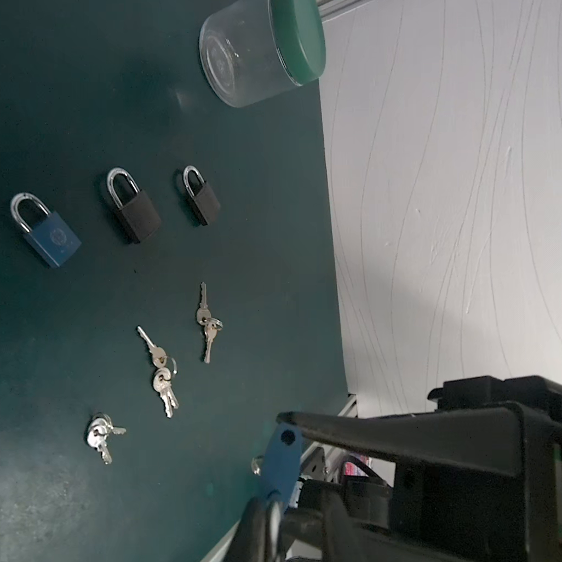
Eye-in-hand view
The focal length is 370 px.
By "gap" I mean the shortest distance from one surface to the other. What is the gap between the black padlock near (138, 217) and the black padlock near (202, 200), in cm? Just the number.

5.3

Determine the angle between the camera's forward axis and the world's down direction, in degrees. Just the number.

62

